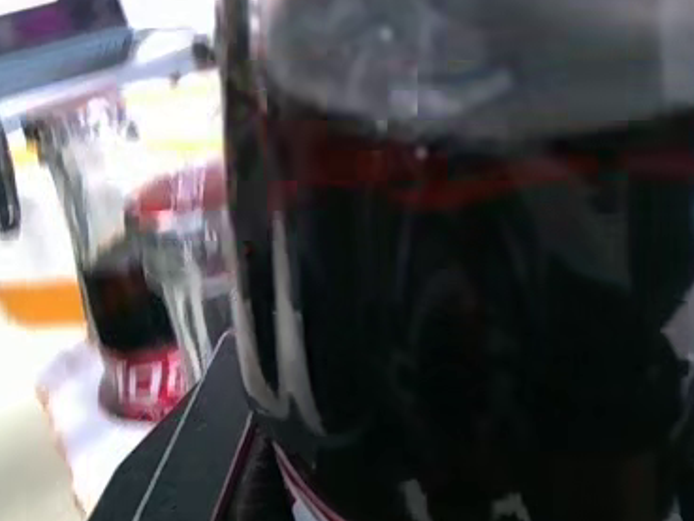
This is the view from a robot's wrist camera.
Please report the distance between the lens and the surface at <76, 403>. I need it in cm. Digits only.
26.5

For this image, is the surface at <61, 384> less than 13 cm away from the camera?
No

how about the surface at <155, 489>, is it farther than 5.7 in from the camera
No

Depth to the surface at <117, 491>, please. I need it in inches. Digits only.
2.5

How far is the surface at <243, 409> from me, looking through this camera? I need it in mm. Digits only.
69

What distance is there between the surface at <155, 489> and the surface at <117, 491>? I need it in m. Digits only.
0.003

